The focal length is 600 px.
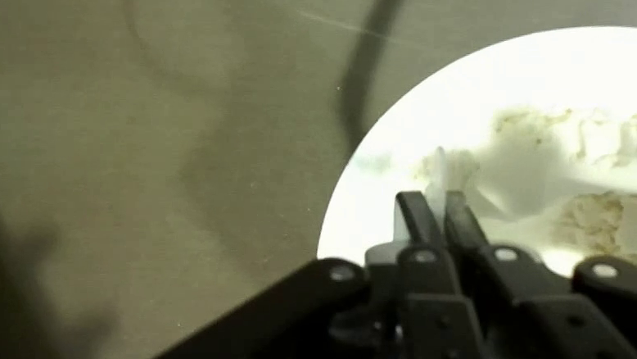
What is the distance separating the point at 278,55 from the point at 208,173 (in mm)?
77

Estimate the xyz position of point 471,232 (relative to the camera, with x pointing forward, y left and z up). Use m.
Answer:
(0.142, -0.036, -0.013)

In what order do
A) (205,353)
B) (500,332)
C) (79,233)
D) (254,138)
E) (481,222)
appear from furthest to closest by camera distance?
(79,233), (254,138), (481,222), (500,332), (205,353)

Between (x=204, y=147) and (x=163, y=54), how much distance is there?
0.197 feet

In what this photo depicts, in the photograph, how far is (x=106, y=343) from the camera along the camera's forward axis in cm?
38.6

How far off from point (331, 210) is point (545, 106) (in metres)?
0.074

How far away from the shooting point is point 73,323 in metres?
0.403

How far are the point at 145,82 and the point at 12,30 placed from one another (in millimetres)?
144

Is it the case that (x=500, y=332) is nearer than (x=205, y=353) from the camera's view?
No

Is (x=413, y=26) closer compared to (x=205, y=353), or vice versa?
(x=205, y=353)

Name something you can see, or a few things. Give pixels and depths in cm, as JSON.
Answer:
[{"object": "scoop", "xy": [440, 169], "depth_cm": 18.1}]

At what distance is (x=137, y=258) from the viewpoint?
36.3 cm

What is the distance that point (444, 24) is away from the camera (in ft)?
0.803

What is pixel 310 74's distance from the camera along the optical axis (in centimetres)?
28.4

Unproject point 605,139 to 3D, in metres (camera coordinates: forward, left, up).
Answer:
(0.157, -0.076, 0.010)

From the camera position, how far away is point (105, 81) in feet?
1.210

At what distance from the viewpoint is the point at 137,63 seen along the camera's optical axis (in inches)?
13.83

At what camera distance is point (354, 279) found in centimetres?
11.9
